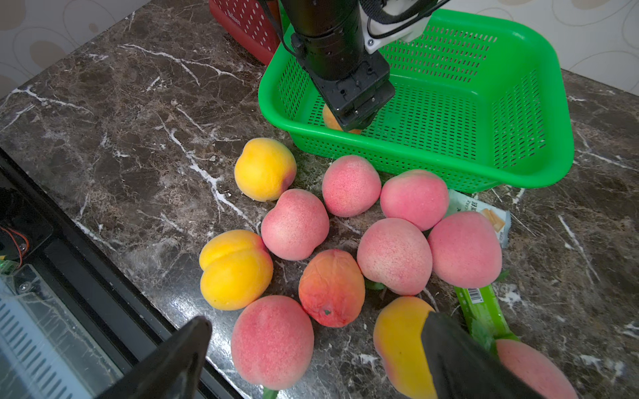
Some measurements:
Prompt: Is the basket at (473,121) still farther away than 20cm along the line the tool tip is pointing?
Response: Yep.

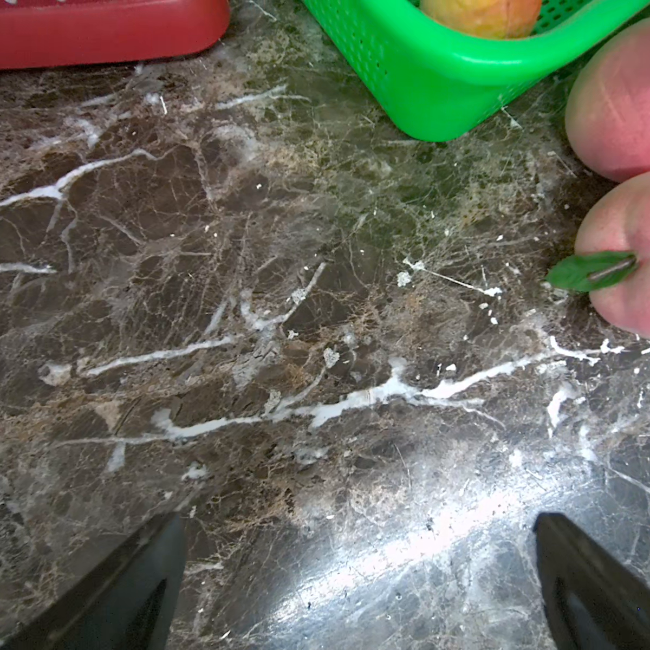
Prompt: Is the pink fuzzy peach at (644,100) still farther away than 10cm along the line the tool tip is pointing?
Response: Yep.

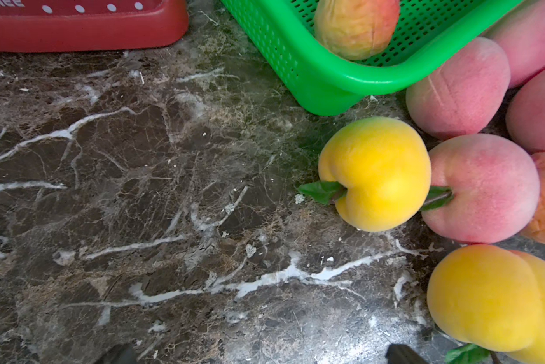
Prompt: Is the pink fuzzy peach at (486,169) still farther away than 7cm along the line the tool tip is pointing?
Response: Yep.

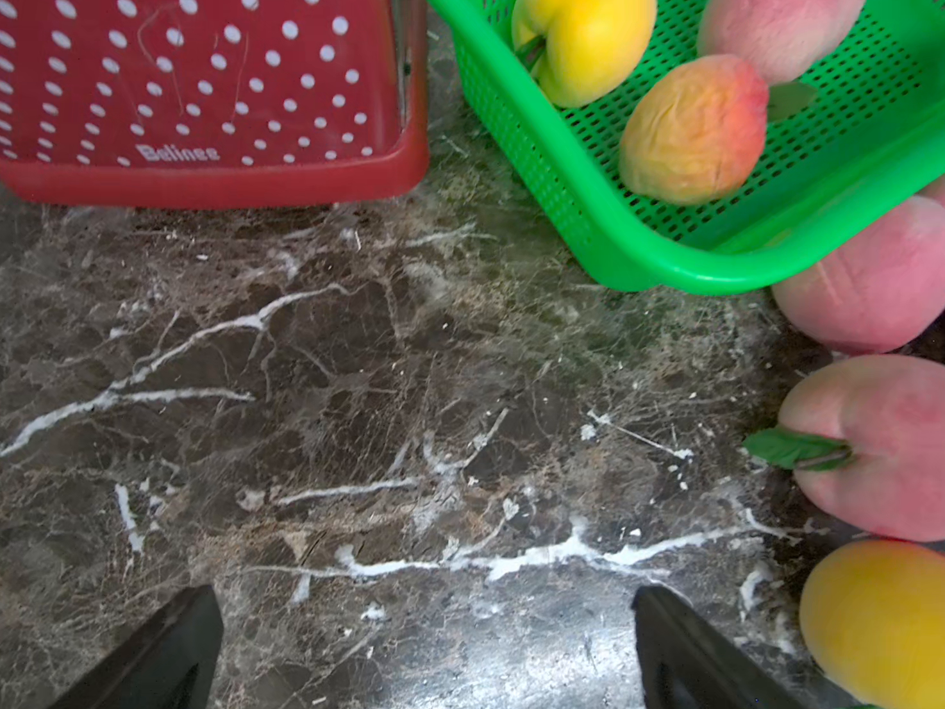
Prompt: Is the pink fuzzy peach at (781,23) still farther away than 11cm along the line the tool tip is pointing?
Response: Yep.

